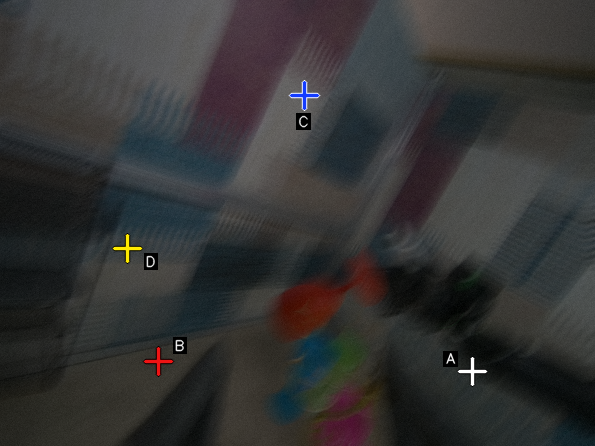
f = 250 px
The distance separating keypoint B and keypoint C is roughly 25.5 inches.
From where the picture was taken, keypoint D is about 19.8 inches away.
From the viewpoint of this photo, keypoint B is 22.4 inches away.
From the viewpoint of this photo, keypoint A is 27.6 inches away.
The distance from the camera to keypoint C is 22.2 inches.
